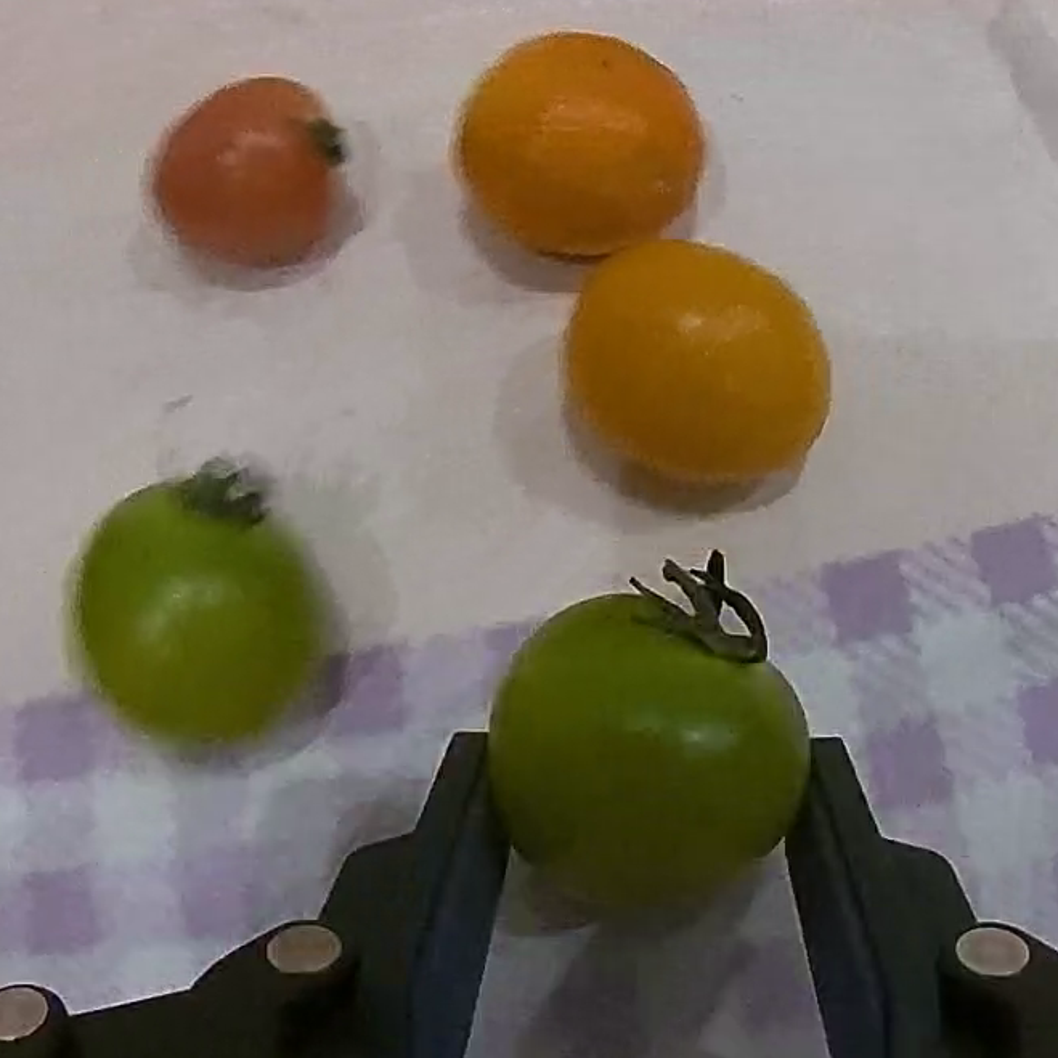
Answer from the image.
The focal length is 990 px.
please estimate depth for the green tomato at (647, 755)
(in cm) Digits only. 9.8
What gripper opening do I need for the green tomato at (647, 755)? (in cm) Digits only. 3.5
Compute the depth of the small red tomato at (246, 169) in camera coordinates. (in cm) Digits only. 14.3
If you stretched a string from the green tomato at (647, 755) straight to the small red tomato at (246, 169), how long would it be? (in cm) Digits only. 11.1
